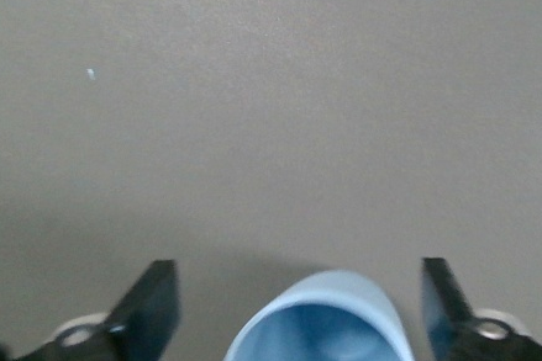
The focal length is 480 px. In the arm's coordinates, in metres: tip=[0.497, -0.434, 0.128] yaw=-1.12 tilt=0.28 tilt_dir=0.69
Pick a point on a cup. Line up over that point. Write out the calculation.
Cup: at (317, 343)
Going straight down, the gripper lands at: (331, 254)
Offset right in the picture ~ -0.009 m
Offset up in the picture ~ -0.051 m
Picture right, in the arm's axes = (cos(yaw), sin(yaw)) = (cos(-1.12), sin(-1.12)) = (0.436, -0.900)
Picture up, in the arm's axes = (-sin(yaw), cos(yaw)) = (0.900, 0.436)
Move = offset right * picture right + offset up * picture up = -0.009 * (0.436, -0.900) + (-0.051) * (0.900, 0.436) = (-0.050, -0.014) m
Target = tip + move = (0.497, -0.434) + (-0.050, -0.014) = (0.447, -0.448) m
Distance to move = sqrt((-0.050)**2 + (-0.014)**2) = 0.052 m
Lined up before the move (within 0.02 m)? 0.052 >= 0.02, so no
